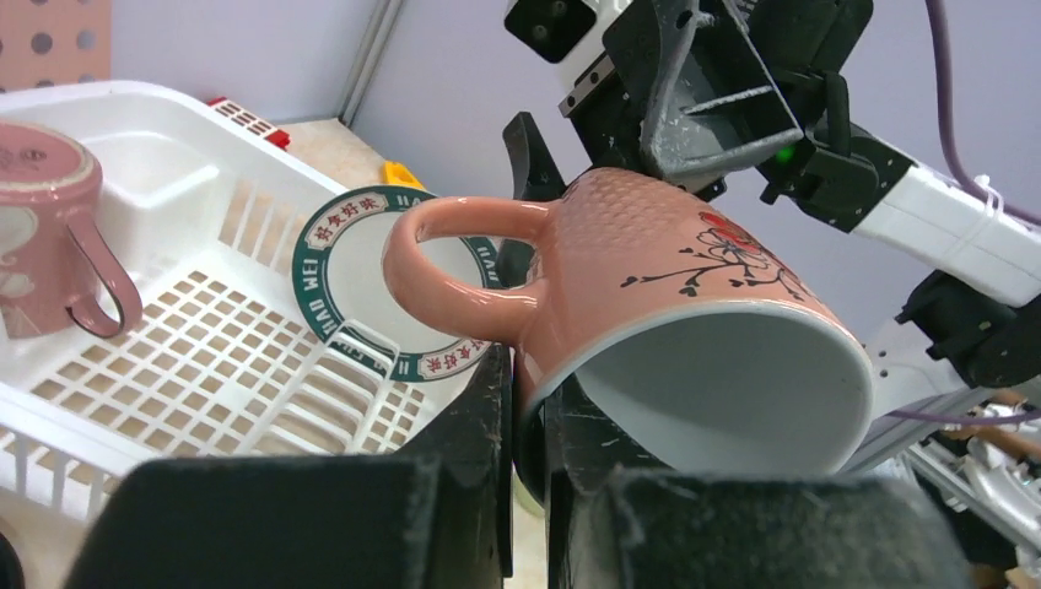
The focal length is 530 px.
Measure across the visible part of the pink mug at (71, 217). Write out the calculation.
Physical size: about 12.7 cm
Endpoints: (71, 140), (71, 325)
Apparent size = 325 - 140 = 185 px
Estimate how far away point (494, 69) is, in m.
0.826
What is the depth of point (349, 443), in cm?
45.9
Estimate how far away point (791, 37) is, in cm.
28.0
